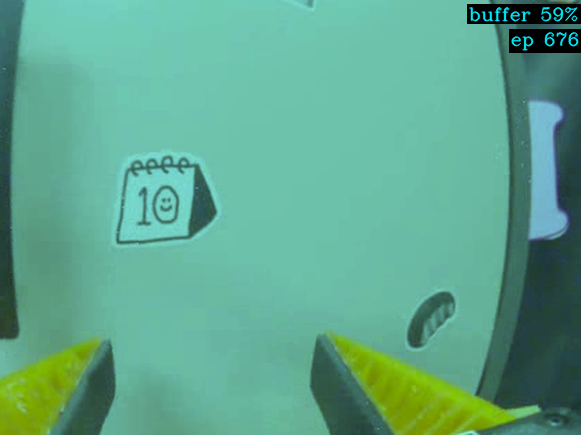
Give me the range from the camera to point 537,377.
That's 83.8 cm.
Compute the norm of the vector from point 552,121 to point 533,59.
The distance is about 15.4 cm.
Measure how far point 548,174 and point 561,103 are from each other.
I get 17.2 cm.
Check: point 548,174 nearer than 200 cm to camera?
yep
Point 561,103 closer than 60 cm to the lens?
nope
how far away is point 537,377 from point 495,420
~98.4 cm
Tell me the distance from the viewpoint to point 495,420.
Looks like 9.6 cm.
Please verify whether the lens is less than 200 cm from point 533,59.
yep
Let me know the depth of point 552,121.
Somewhere near 78.4 cm.
